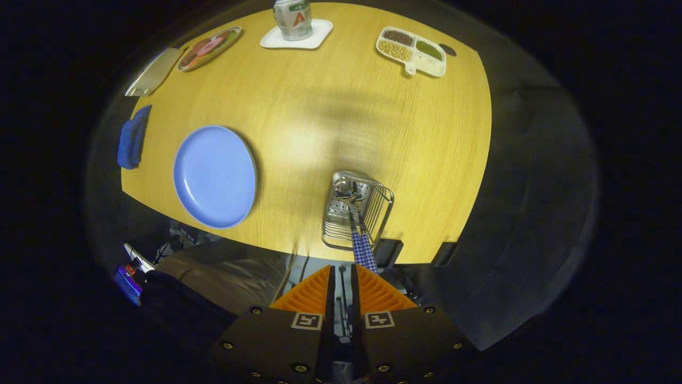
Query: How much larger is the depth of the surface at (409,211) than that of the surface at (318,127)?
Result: approx. 2.5 in
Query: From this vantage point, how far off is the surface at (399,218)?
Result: approx. 13.2 in
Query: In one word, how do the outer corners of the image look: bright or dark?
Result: Dark
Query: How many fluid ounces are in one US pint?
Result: 16 fluid ounces
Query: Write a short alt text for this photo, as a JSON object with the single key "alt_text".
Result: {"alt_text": "Fisheye view from a gripper with orange fingers facing a wooden table that holds a blue plate, a metal wire rack, a can and a divided tray."}
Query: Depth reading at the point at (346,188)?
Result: approx. 11.6 in
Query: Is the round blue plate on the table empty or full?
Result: Empty
